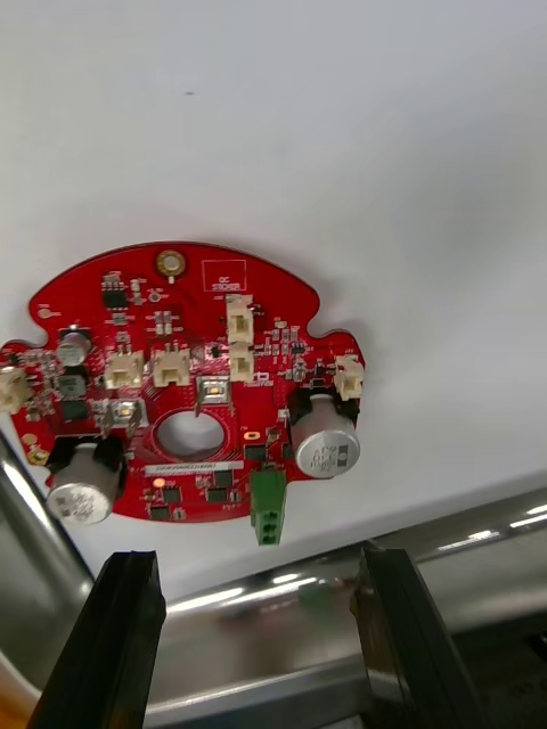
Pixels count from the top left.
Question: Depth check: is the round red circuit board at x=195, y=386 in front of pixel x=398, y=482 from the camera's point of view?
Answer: Yes.

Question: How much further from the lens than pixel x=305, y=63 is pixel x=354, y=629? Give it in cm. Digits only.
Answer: 4.3

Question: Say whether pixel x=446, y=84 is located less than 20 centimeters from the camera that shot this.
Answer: Yes.

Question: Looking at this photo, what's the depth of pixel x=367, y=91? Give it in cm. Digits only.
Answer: 9.9

